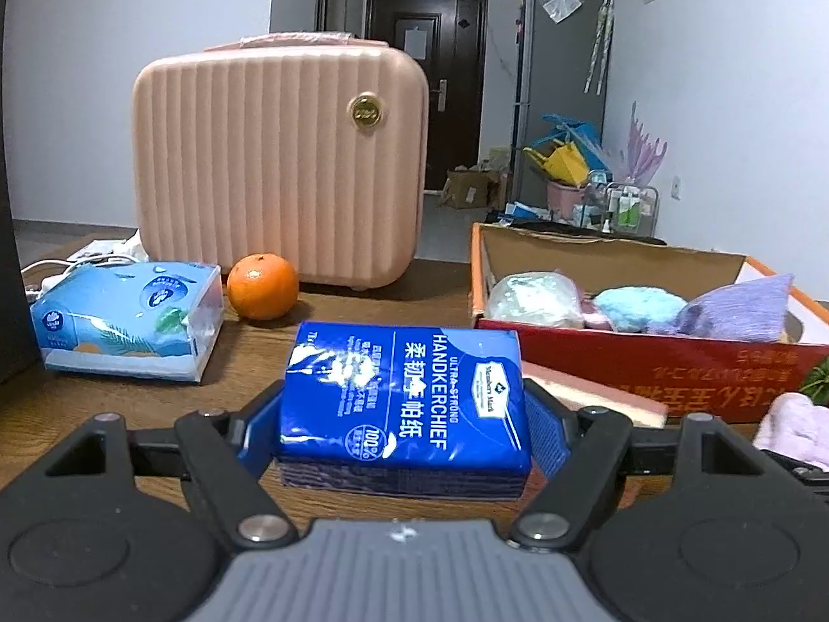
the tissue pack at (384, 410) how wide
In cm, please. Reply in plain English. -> It measures about 6.8 centimetres.
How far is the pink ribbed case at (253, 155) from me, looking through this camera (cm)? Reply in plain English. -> Estimated at 42.3 centimetres.
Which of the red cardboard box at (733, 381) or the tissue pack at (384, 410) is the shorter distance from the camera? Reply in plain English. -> The tissue pack.
